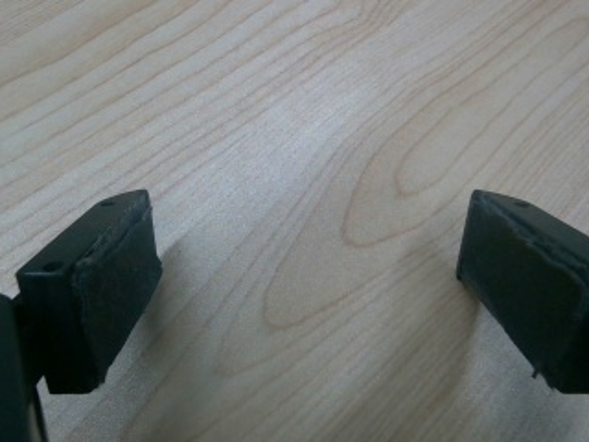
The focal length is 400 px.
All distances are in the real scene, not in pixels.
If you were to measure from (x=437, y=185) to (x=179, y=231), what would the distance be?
72 millimetres

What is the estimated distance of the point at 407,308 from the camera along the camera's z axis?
99 mm

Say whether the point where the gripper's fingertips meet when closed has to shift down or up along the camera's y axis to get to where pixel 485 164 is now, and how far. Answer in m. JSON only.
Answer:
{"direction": "up", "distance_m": 0.018}

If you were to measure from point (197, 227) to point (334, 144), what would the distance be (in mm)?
46

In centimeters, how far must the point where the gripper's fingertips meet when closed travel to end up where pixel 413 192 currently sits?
2.9

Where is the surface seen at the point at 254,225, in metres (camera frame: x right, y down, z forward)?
(-0.011, 0.001, 0.106)

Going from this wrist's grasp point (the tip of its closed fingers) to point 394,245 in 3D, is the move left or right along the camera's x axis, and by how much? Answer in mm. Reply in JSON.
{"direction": "right", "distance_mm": 21}

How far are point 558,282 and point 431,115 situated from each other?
0.240 ft

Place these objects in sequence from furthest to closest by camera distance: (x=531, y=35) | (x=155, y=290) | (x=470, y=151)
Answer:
(x=531, y=35) → (x=470, y=151) → (x=155, y=290)

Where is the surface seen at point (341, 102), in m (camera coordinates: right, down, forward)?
(0.014, -0.037, 0.125)

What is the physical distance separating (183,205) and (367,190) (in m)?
0.051

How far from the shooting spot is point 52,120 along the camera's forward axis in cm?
11.8

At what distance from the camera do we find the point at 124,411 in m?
0.086

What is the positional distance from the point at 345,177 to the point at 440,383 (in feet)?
0.187

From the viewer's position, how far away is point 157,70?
5.04 inches

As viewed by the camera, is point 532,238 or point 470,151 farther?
point 470,151

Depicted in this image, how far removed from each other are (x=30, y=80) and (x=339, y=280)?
0.116m

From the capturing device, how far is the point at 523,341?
0.073 m

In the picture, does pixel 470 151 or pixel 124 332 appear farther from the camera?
pixel 470 151

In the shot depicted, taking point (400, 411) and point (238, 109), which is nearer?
point (400, 411)

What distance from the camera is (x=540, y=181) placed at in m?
0.116

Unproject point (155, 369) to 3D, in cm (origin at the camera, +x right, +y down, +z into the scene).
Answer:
(-3.2, 3.4, 9.0)

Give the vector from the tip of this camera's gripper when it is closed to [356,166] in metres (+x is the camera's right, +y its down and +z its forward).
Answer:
(0.012, -0.018, 0.003)

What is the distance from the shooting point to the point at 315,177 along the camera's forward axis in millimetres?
113

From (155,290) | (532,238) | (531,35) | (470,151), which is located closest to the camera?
(532,238)

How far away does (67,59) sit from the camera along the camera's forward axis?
129 millimetres

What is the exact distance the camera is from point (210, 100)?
12.3 cm
